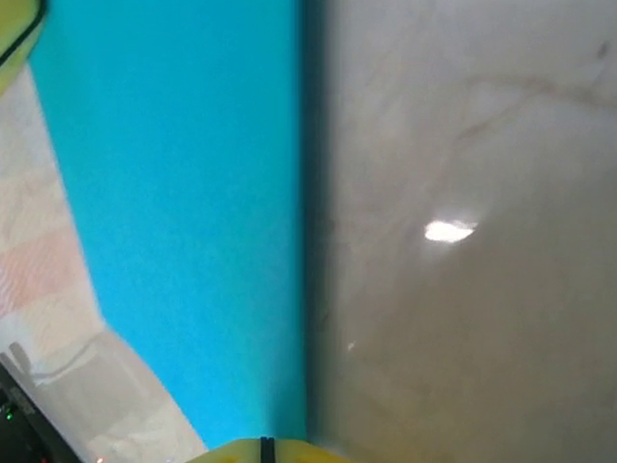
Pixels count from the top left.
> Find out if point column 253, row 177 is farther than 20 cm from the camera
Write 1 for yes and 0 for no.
0
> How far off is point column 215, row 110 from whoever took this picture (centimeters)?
7.7 cm
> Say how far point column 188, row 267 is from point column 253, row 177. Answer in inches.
1.4 in
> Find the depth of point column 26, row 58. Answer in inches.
4.7 in
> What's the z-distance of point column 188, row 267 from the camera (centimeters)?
10.4 cm
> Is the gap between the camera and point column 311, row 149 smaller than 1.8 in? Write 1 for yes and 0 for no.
0
